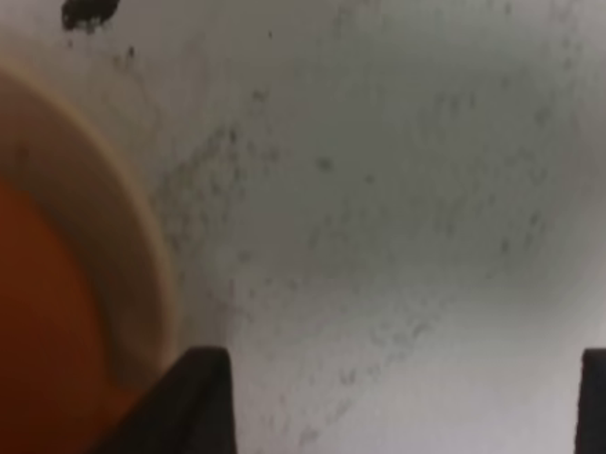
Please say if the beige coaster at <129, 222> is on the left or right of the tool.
left
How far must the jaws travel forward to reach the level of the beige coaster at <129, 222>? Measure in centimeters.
5.8
